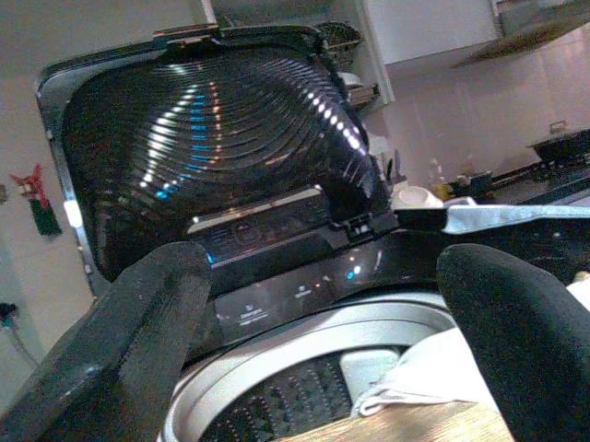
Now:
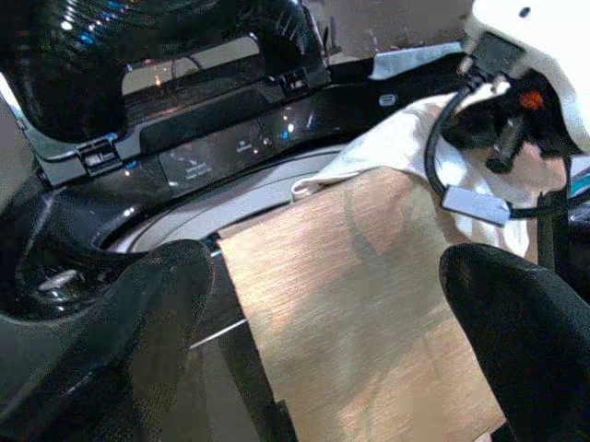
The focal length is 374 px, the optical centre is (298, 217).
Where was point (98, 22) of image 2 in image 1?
[173, 182]
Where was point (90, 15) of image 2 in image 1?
[167, 176]
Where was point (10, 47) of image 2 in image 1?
[94, 202]
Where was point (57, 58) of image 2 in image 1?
[132, 212]
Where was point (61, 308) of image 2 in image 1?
out of view
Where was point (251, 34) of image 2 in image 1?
[316, 186]
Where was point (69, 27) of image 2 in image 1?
[147, 186]
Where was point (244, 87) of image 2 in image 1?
[308, 231]
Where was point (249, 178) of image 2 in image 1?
[307, 322]
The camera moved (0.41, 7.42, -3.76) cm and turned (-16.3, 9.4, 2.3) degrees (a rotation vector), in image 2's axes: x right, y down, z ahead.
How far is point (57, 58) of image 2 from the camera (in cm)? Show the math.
Match in image 1: (132, 212)
Lens distortion: small
With the camera's turn undone = (132, 212) rotated by (16.3, -9.4, -2.3) degrees = (39, 105)
Shift in y = 105 - 58 = 47 px
Pixels from centre = 105 - 217 = -112 px
Depth = (focal length * move down - pixels from centre * move ahead) / shift = (374 * 7.42 - (-112) * (-3.76)) / 47 = (2775.08 - 421.12) / 47 = 2353.96 / 47 = 50.1 cm
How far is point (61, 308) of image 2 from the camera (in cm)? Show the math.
Match in image 1: out of view, so can't triangulate
Estimated depth: about 22.5 cm
